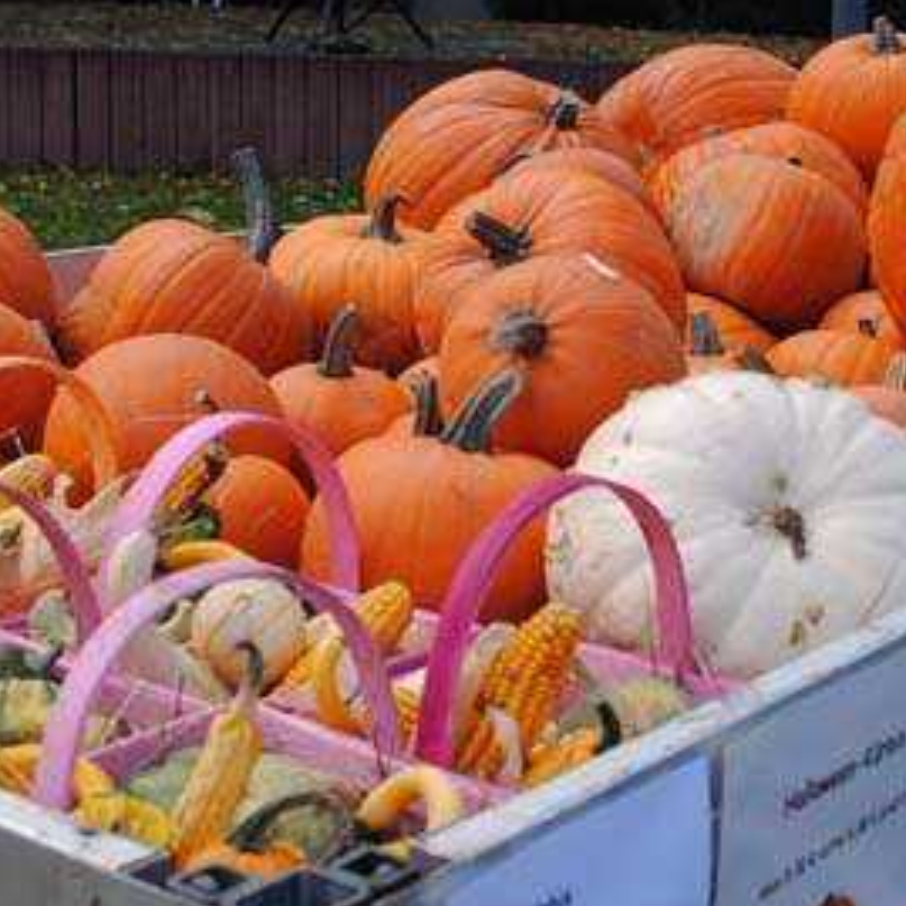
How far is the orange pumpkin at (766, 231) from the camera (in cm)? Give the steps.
Edges: (669, 233), (866, 233)
Real span ≈ 30.9 cm
Span in the image = 866 - 669 = 197 px
Focal length ≈ 2120 px
Distance from the camera = focal length * real span / span in the image = 2120 * 30.9 / 197 = 332.5 cm
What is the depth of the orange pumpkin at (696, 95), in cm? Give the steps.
Edges: (608, 123), (790, 62)
Real span ≈ 37.2 cm
Span in the image = sqrt((790 - 608)^2 + (123 - 62)^2) = 192 px
Distance from the camera = focal length * real span / span in the image = 2120 * 37.2 / 192 = 410.8 cm
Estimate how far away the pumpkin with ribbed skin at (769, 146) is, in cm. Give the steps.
Edges: (650, 178), (863, 173)
Real span ≈ 35.5 cm
Span in the image = sqrt((863 - 650)^2 + (178 - 173)^2) = 213 px
Distance from the camera = focal length * real span / span in the image = 2120 * 35.5 / 213 = 353.3 cm
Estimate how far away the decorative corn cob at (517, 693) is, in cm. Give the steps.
Edges: (543, 607), (518, 780)
Real span ≈ 13.6 cm
Span in the image = sqrt((543 - 518)^2 + (780 - 607)^2) = 175 px
Distance from the camera = focal length * real span / span in the image = 2120 * 13.6 / 175 = 164.8 cm
